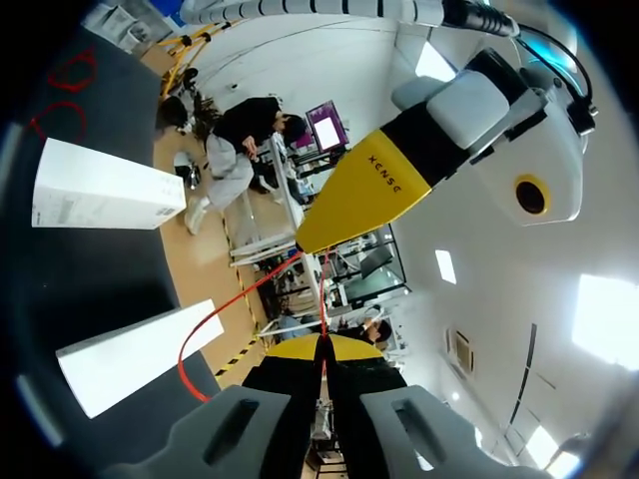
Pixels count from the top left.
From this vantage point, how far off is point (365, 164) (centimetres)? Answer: Approximately 6.7 cm
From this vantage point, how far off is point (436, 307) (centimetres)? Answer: Approximately 410.6 cm
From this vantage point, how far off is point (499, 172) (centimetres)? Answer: Approximately 138.3 cm
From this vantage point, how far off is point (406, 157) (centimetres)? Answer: Approximately 6.5 cm
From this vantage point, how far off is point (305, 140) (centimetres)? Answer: Approximately 217.3 cm
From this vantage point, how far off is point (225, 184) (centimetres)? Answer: Approximately 128.6 cm
